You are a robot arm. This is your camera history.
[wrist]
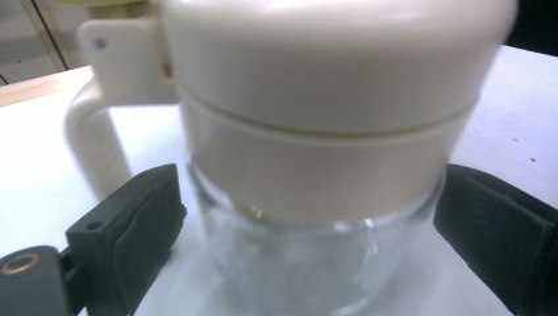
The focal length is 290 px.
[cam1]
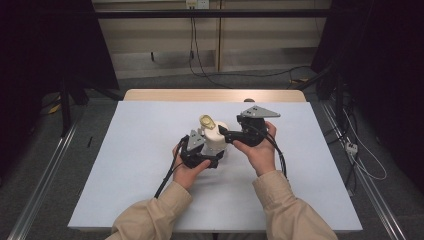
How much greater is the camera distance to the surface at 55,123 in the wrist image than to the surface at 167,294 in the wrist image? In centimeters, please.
~9.1 centimetres.
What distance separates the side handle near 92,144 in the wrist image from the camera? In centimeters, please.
~8.5 centimetres.
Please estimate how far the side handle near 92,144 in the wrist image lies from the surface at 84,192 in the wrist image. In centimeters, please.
~9.7 centimetres.
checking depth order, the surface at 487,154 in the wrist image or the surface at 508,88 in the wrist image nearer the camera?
The surface at 487,154 in the wrist image.
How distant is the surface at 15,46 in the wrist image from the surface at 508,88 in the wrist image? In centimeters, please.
~140.4 centimetres.
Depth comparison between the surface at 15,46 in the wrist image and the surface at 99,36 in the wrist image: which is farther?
The surface at 15,46 in the wrist image.
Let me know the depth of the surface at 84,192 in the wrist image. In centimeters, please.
~16.2 centimetres.
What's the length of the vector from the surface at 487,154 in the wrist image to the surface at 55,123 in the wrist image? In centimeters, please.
~31.2 centimetres.
